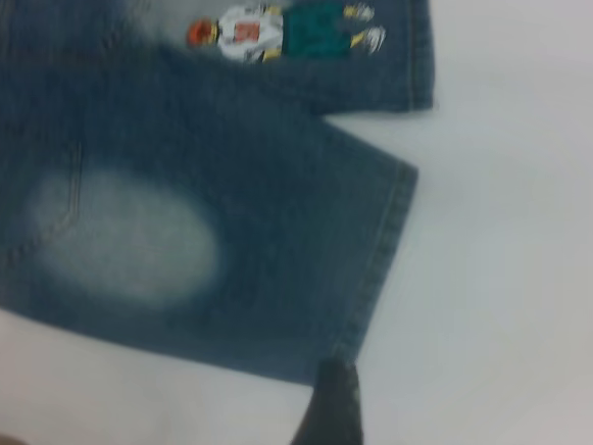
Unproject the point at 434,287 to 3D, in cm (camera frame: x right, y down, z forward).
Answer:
(10.1, 4.8, 45.8)

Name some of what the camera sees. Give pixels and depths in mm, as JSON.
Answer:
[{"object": "leg", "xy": [375, 248], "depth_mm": 470}]

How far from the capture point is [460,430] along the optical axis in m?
0.423

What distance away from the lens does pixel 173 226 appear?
488mm

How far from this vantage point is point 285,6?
562 millimetres

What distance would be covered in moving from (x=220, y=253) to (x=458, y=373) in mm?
194

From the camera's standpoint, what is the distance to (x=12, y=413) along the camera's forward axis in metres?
0.445

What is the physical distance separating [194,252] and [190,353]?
7.8 centimetres

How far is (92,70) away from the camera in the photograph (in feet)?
1.784

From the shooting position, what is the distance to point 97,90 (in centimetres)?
53.5

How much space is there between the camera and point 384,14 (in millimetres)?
551

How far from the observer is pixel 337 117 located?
51.5 centimetres

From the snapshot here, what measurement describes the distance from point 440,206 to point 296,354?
0.158 metres

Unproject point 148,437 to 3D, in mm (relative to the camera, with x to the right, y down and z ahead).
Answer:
(-103, 150, 432)

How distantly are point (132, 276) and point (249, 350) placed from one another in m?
0.109
